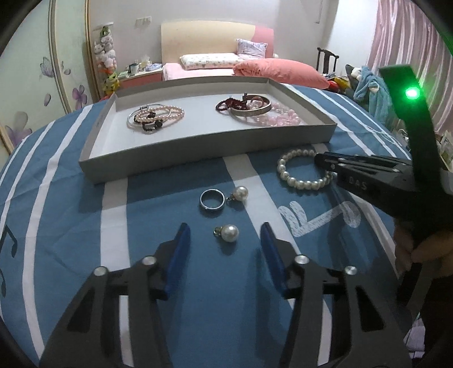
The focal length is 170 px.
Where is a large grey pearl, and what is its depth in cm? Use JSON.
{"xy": [230, 233], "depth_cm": 11.9}
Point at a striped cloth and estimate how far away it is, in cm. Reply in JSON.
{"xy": [225, 316], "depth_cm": 8.9}
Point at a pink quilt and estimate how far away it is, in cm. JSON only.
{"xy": [173, 70], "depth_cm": 137.3}
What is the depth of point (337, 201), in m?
0.157
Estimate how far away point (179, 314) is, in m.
0.087
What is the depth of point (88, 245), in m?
0.106
